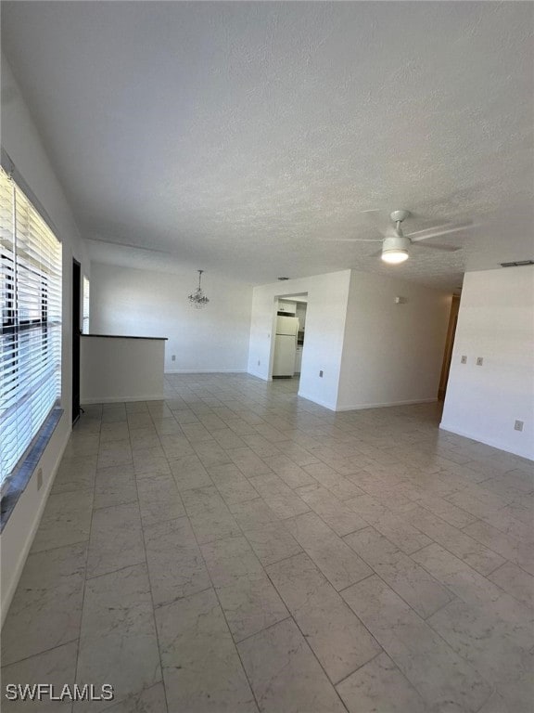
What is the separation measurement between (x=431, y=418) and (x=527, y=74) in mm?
4874

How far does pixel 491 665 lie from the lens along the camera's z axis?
4.26ft

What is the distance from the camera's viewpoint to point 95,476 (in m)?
2.54

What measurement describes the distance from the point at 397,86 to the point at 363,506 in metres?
2.57

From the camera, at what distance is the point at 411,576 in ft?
5.73

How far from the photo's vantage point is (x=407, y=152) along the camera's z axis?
1.59 meters

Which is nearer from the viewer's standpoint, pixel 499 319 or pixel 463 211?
pixel 463 211

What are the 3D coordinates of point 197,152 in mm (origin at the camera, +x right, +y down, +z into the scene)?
(-413, -1200, 1771)

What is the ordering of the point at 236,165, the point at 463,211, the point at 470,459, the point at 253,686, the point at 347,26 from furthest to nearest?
the point at 470,459, the point at 463,211, the point at 236,165, the point at 253,686, the point at 347,26

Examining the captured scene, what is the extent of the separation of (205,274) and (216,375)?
238cm

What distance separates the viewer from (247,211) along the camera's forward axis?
261cm

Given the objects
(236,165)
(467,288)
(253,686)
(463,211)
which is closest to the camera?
(253,686)

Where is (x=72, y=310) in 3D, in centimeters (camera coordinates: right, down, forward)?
(-223, -53, 345)

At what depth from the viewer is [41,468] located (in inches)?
78.6

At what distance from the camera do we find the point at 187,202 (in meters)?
2.53

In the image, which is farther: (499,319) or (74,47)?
(499,319)

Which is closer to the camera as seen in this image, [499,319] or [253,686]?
[253,686]

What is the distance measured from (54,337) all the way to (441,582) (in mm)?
3258

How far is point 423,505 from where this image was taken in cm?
247

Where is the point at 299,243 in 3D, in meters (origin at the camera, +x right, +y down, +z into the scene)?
(0.38, -1.31, 3.49)

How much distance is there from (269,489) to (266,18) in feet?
8.86

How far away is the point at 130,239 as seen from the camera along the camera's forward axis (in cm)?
389

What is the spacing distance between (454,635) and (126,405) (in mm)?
4426
